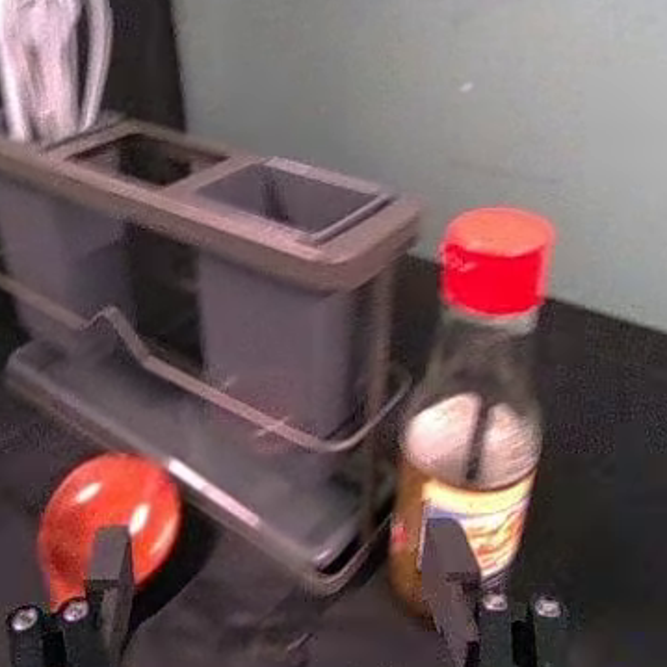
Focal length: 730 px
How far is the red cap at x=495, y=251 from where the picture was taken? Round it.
0.21 m

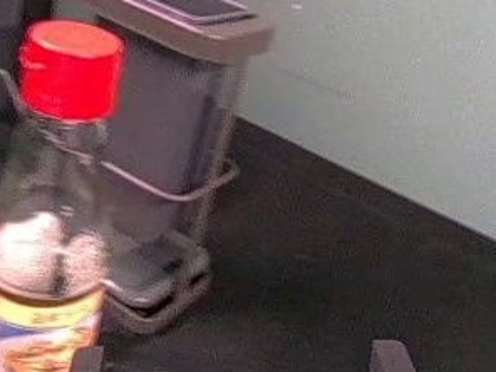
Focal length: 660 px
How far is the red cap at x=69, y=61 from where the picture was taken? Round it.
0.19 m

